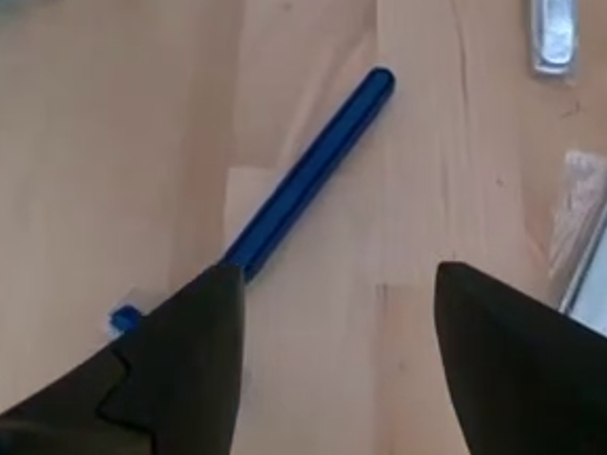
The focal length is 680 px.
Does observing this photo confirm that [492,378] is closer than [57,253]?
Yes

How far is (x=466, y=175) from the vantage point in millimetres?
216

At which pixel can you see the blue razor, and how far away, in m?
(308, 177), 0.203 m

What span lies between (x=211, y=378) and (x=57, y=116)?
155 mm

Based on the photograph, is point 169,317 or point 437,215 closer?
point 169,317

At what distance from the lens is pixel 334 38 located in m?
0.228

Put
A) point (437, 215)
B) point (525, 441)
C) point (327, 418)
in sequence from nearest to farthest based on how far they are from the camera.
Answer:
1. point (525, 441)
2. point (327, 418)
3. point (437, 215)

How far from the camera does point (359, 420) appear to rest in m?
0.192

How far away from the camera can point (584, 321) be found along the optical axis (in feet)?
0.641

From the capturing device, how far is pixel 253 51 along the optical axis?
0.224 metres

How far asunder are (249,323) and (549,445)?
131 millimetres

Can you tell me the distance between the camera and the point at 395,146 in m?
0.217

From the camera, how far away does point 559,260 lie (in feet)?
0.688

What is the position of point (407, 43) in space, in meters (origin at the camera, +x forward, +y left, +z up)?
(0.229, -0.035, 0.063)

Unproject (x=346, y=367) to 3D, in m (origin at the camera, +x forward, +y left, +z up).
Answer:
(0.196, -0.012, -0.039)

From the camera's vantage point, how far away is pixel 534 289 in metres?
0.206

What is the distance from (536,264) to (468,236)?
22 millimetres

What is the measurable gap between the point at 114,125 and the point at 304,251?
72 mm
